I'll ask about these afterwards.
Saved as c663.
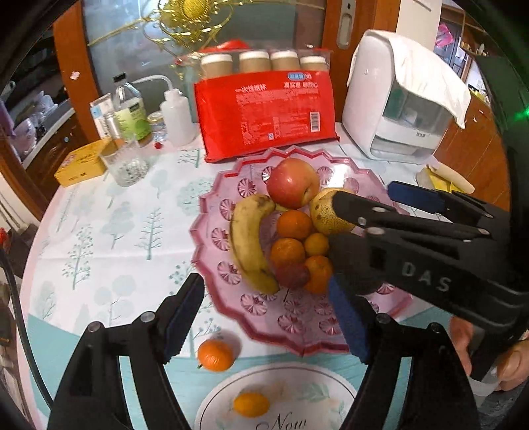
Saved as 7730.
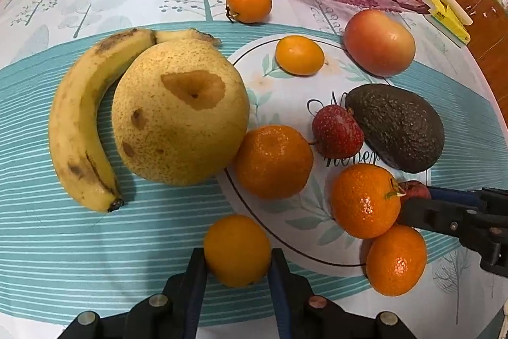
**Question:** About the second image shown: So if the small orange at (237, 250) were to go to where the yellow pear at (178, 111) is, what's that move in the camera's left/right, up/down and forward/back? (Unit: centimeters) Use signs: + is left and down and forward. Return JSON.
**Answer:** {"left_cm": 2.3, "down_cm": -5.7, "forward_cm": -1.7}

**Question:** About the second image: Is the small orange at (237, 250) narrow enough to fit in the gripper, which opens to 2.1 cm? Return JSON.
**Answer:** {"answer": false}

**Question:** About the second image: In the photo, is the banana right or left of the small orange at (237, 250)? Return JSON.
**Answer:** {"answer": "left"}

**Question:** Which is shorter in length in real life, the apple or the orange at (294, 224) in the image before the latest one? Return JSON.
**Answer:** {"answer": "orange"}

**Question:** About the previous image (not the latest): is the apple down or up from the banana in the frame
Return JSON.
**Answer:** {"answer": "up"}

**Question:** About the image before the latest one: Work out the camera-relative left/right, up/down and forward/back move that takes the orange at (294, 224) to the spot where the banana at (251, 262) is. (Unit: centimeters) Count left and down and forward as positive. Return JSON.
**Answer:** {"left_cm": 5.1, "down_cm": 3.7, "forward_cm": -4.7}

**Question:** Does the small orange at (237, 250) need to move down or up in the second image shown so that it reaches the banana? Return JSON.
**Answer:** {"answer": "up"}

